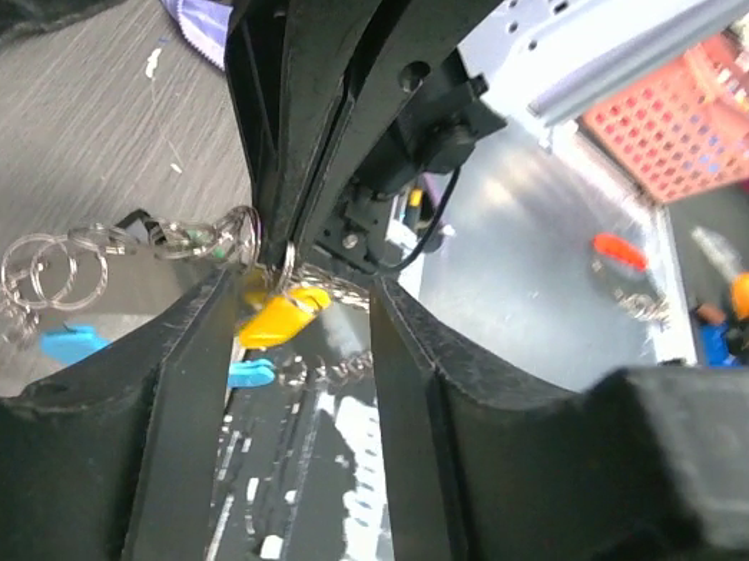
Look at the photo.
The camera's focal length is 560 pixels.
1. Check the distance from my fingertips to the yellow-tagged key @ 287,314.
Approximately 50 mm.
